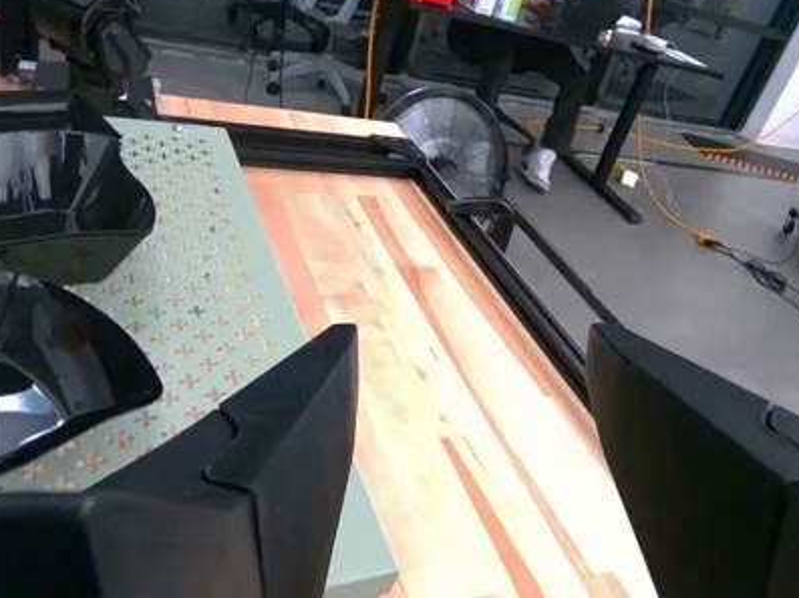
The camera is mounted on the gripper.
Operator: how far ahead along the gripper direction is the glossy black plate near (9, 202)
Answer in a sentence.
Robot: The remaining forward travel before the fingers are even with the glossy black plate near (9, 202) is 17.2 cm.
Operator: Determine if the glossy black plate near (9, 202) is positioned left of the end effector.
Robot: yes
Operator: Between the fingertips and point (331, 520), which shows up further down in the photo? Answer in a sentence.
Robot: Point (331, 520) is further down in the photo.
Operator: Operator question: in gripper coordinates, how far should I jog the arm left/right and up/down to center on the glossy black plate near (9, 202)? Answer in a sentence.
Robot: The sideways and vertical offset from the gripper's axis to the glossy black plate near (9, 202) is 19.0 cm left and 2.9 cm down.
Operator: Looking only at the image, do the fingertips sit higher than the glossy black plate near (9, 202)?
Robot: No.
